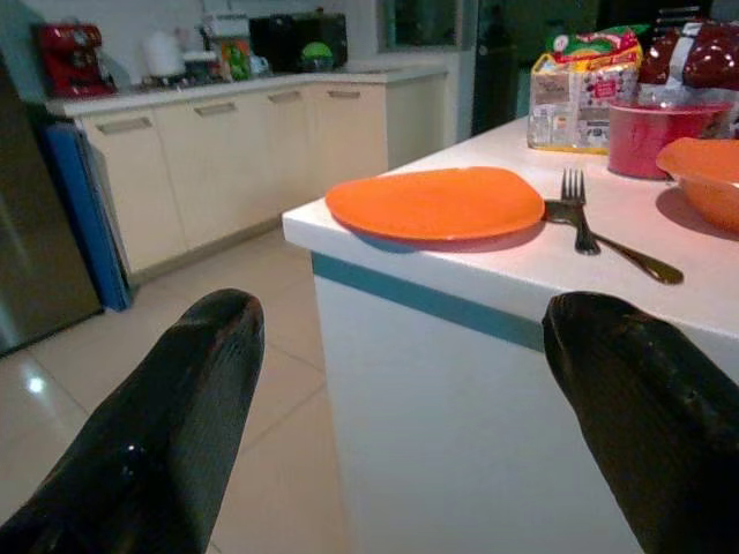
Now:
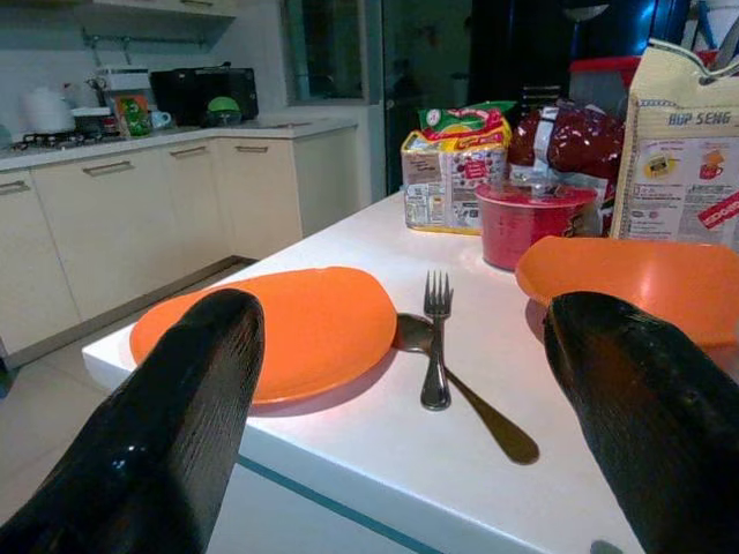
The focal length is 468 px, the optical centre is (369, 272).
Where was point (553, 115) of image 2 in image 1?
[695, 31]
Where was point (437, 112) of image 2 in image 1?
[565, 38]
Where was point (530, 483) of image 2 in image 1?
[680, 295]
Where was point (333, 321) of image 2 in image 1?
[486, 201]
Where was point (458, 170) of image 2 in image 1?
[588, 89]
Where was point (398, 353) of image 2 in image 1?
[547, 224]
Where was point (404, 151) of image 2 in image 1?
[535, 73]
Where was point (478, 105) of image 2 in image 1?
[607, 30]
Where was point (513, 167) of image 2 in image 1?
[643, 87]
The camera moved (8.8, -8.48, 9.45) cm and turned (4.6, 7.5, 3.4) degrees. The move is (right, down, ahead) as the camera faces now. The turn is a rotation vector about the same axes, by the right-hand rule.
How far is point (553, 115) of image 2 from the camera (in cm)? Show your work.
Same point in image 1: (695, 31)
Lens distortion: small
With the camera's turn undone = (695, 31) rotated by (-4.6, -7.5, -3.4) degrees = (590, 77)
Parallax in y = 77 - 115 = -38 px
Pixels from centre = 77 - 272 = -195 px
Depth = (focal length * move down - pixels from centre * move ahead) / parallax = (468 * (-8.48) - (-195) * 9.45) / (-38) = (-3968.64 - (-1842.75)) / (-38) = -2125.89 / (-38) = 55.9 cm
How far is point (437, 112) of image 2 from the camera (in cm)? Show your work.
Same point in image 1: (565, 38)
Lens distortion: small
With the camera's turn undone = (565, 38) rotated by (-4.6, -7.5, -3.4) degrees = (479, 83)
Parallax in x = 479 - 437 = 42 px
Pixels from centre = 479 - 369 = 110 px
Depth = (focal length * move right - pixels from centre * move ahead) / parallax = (468 * 8.8 - 110 * 9.45) / 42 = (4118.4 - 1039.5) / 42 = 3078.9 / 42 = 73.3 cm
